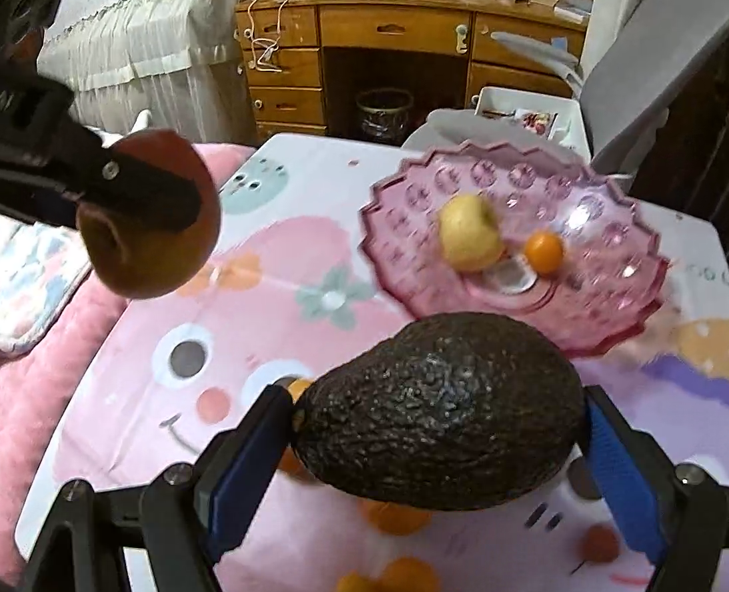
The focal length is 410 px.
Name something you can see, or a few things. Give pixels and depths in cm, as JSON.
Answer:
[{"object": "dark avocado", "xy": [442, 426], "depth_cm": 8.9}, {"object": "pink dish", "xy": [599, 246], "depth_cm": 35.7}]

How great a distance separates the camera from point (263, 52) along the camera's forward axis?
122.5cm

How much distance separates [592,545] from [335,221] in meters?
0.40

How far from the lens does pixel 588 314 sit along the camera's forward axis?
316 millimetres

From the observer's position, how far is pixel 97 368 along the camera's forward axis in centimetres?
35.8

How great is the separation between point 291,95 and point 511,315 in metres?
1.30

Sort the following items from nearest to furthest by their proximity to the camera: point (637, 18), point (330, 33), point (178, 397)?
1. point (178, 397)
2. point (637, 18)
3. point (330, 33)

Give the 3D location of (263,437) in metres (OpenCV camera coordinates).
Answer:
(-0.027, 0.036, 0.098)

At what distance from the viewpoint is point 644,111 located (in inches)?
17.05

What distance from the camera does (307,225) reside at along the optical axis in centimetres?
45.3

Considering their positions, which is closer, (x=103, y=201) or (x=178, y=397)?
(x=103, y=201)

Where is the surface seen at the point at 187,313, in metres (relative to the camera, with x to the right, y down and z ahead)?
(-0.183, 0.019, 0.391)

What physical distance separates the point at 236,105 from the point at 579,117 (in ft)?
4.18

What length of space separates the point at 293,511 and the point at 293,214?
0.32m

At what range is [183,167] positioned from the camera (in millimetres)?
140

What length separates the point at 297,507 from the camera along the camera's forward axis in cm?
27.0

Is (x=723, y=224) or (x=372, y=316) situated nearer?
(x=372, y=316)

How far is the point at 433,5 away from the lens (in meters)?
0.94
